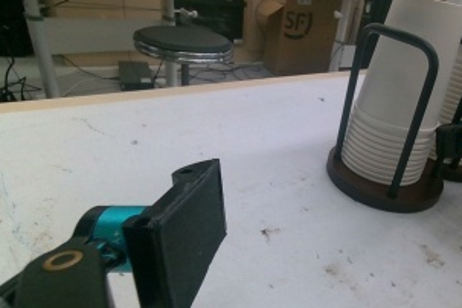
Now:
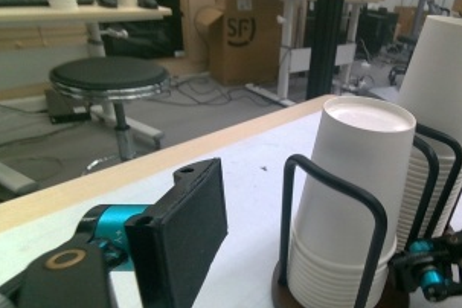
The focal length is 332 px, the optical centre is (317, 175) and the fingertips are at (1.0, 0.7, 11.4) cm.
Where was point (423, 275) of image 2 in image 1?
out of view
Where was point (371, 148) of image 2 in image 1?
[432, 15]
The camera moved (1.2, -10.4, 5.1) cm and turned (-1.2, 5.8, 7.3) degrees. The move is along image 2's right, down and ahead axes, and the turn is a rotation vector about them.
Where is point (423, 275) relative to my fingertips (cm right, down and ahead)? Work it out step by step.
Same point in image 1: out of view, so can't triangulate
Depth ≈ 21.2 cm
Right of the camera = (x − centre x) × depth ÷ focal length = (423 − 317) × 21.2 ÷ 332 = 6.8 cm
Down from the camera = (y − centre y) × depth ÷ focal length = (275 − 175) × 21.2 ÷ 332 = 6.4 cm
From the fingertips = (right, down, depth) − fingertips = (6.8, 6.4, 21.2) − (1.0, 0.7, 11.4) = (5.8, 5.7, 9.8) cm
Between the fingers? no
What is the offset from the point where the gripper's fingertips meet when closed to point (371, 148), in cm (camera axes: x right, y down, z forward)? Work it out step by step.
Same point in image 1: (432, 15)
Lens distortion: small
With the camera's turn undone = (432, 15) rotated by (1.2, -5.8, -7.3) degrees = (376, 0)
Disparity in y = 0 − 148 = -148 px
Pixels from centre = 0 − 175 = -175 px
Depth = (focal length × move down − pixels from centre × move ahead) ÷ disparity = (332 × (-10.4) − (-175) × 5.1) ÷ (-148) = (-3452.8 − (-892.5)) ÷ (-148) = -2560.3 ÷ (-148) = 17.3 cm
Right of the camera = (x − centre x) × depth ÷ focal length = (371 − 317) × 17.3 ÷ 332 = 2.8 cm
Down from the camera = (y − centre y) × depth ÷ focal length = (148 − 175) × 17.3 ÷ 332 = -1.4 cm
From the fingertips = (right, down, depth) − fingertips = (2.8, -1.4, 17.3) − (1.0, 0.7, 11.4) = (1.8, -2.1, 5.9) cm
Between the fingers? no
